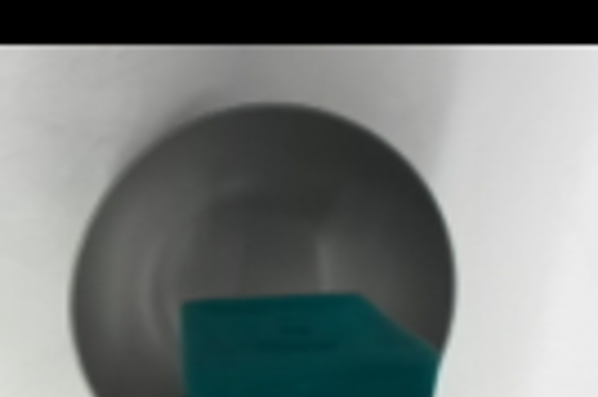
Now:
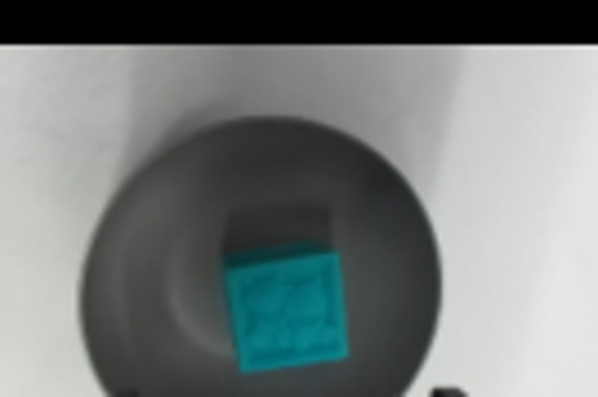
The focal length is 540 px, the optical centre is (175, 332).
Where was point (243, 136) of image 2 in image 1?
[246, 125]
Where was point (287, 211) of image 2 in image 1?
[291, 212]
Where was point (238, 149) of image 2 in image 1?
[241, 142]
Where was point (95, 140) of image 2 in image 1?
[92, 134]
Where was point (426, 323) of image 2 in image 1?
[439, 326]
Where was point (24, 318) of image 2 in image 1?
[12, 320]
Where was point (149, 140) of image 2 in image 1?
[148, 135]
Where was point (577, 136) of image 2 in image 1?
[589, 140]
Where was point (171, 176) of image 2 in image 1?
[171, 168]
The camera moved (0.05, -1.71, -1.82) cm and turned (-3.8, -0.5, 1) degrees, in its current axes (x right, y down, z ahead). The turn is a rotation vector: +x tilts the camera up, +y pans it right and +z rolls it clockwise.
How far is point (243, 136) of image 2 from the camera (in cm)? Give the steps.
In image 1: (246, 125)
Lens distortion: small
Without the rotation = (246, 125) rotated by (3.8, 0.5, -1) degrees = (249, 81)
Shift in y = 81 − 136 = -55 px
Pixels from centre = 81 − 332 = -251 px
Depth = (focal length × move down − pixels from centre × move ahead) ÷ shift = (540 × (-1.71) − (-251) × (-1.82)) ÷ (-55) = (-923.4 − 456.82) ÷ (-55) = -1380.22 ÷ (-55) = 25.1 cm
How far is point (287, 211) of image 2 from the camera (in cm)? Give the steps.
In image 1: (291, 212)
Lens distortion: small
Without the rotation = (291, 212) rotated by (3.8, 0.5, -1) degrees = (296, 171)
Shift in y = 171 − 211 = -40 px
Pixels from centre = 171 − 332 = -161 px
Depth = (focal length × move down − pixels from centre × move ahead) ÷ shift = (540 × (-1.71) − (-161) × (-1.82)) ÷ (-40) = (-923.4 − 293.02) ÷ (-40) = -1216.42 ÷ (-40) = 30.4 cm
